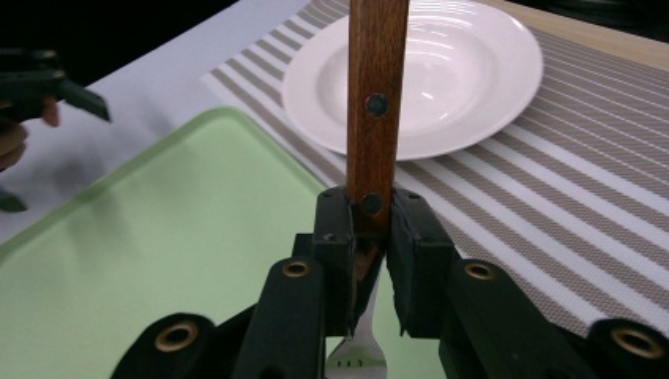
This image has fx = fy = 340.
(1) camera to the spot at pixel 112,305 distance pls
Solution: 25.2 centimeters
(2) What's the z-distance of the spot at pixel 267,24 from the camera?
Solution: 44.8 centimeters
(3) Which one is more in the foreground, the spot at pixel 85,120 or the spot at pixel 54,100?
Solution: the spot at pixel 54,100
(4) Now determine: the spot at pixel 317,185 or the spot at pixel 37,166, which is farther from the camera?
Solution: the spot at pixel 37,166
